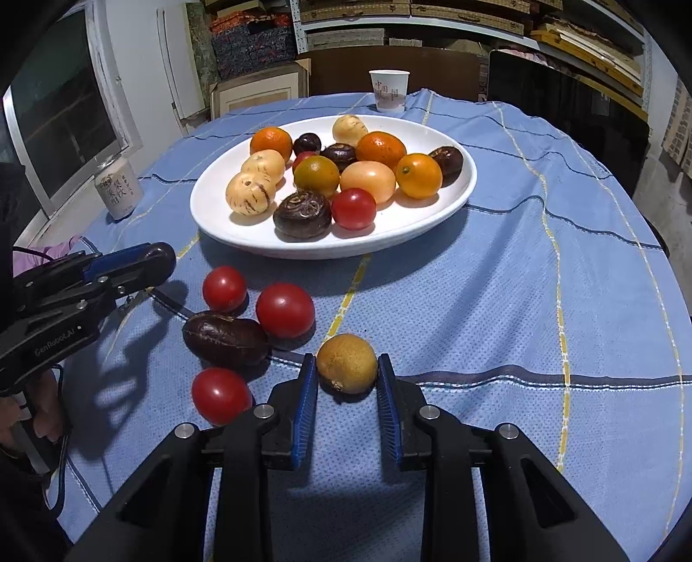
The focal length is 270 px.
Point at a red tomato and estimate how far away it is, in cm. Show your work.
Location: (284, 309)
Edges: (256, 307), (314, 314)
Span in pixels = √((314 - 256)² + (314 - 307)²) = 58 px
Physical span ≈ 3.0 cm
Distance = focal length × physical span / span in pixels = 270 × 3.0 / 58 = 14.0 cm
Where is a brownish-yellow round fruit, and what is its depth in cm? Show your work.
Location: (347, 362)
Edges: (316, 364), (376, 364)
Span in pixels = 376 - 316 = 60 px
Physical span ≈ 2.7 cm
Distance = focal length × physical span / span in pixels = 270 × 2.7 / 60 = 12.2 cm
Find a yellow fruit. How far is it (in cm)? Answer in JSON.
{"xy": [267, 161], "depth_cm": 20.9}
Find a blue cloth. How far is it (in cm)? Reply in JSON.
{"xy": [433, 299], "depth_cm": 15.4}
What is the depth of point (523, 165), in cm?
25.9
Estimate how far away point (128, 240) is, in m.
0.23
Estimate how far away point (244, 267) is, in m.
0.18
